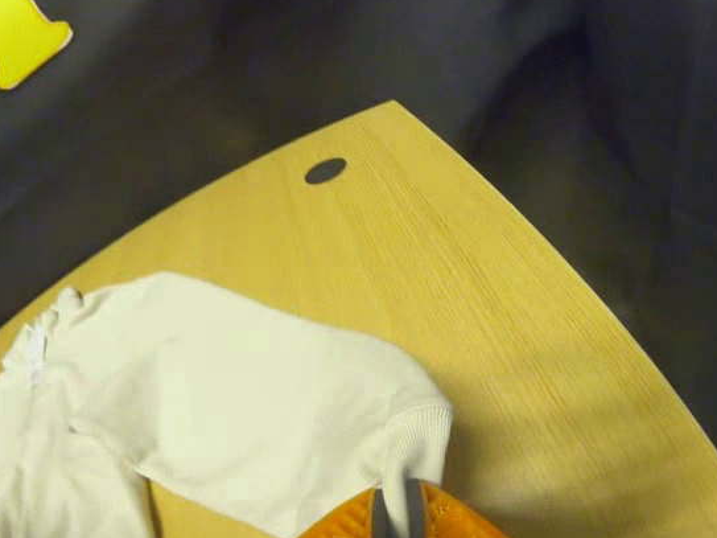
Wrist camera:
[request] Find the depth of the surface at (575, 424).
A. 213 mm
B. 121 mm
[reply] A. 213 mm
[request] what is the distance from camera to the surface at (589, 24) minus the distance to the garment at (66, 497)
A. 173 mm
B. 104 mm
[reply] A. 173 mm
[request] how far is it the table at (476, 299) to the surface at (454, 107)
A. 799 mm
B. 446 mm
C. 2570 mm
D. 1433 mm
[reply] B. 446 mm
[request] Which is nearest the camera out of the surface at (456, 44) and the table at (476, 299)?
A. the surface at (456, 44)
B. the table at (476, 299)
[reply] B. the table at (476, 299)
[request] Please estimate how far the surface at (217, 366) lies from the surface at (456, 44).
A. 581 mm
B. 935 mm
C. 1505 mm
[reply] A. 581 mm
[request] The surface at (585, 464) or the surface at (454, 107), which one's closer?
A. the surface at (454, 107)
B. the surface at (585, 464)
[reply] B. the surface at (585, 464)
